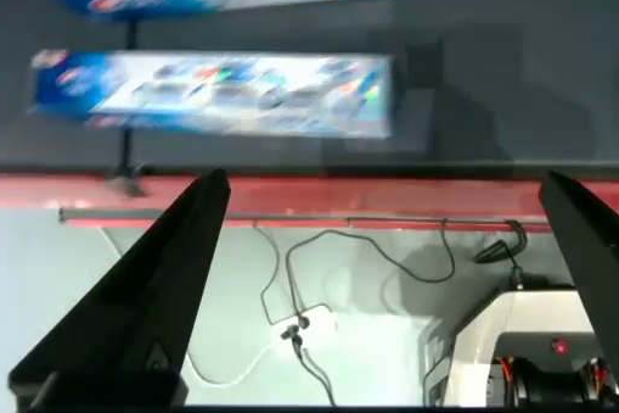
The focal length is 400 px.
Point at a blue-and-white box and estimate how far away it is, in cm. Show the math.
Location: (212, 90)
Edges: (212, 132), (213, 53)
Size in the image = √((213 - 212)² + (132 - 53)²) = 79 px
Real size ≈ 4.5 cm
Distance from the camera = focal length × real size / size in the image = 400 × 4.5 / 79 = 22.8 cm
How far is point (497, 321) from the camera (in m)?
0.86
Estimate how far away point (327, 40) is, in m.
0.25
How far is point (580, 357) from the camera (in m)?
0.84
